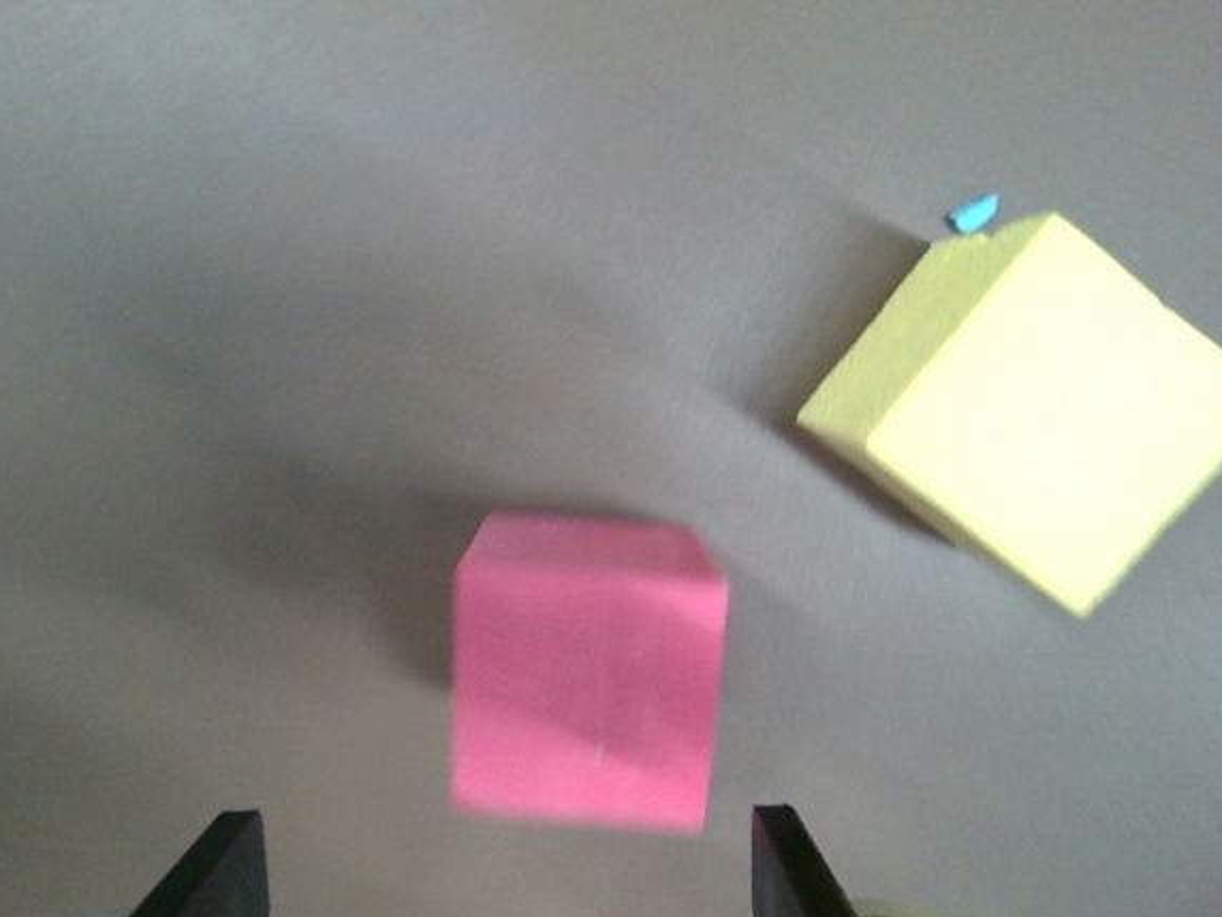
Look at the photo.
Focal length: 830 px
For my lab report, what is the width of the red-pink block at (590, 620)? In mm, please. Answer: 60 mm
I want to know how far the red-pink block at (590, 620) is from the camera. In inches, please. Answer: 7.2 in
